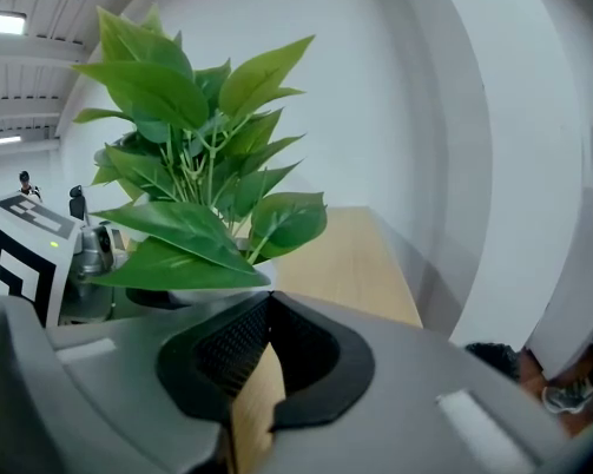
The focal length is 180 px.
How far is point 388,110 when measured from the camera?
540 millimetres

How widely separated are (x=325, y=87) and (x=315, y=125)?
157 mm

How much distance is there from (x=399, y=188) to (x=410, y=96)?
1.177ft

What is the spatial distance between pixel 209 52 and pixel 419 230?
1283 millimetres

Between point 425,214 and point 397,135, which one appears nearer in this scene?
point 397,135

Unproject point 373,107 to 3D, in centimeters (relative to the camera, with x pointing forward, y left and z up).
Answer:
(54.8, -30.6, 46.5)

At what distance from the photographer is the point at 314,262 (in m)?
0.43

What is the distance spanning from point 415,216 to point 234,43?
1.11m

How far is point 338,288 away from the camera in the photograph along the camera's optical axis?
345mm

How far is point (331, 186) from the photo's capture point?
709mm

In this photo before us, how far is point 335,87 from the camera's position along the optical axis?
53.8 cm

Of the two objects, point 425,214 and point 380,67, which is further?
point 425,214

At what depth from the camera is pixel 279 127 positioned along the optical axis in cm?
64.3

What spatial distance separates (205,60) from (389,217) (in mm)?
1135

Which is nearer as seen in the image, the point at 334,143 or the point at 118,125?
the point at 334,143

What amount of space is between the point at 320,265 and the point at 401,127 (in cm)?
59.4

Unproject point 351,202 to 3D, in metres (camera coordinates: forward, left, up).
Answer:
(0.719, -0.229, 0.137)

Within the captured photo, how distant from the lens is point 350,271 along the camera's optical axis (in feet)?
1.26

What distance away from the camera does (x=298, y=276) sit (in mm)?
395

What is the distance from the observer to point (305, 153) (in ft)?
2.21

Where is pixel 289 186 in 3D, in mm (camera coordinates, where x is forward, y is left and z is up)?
(743, 28, 213)
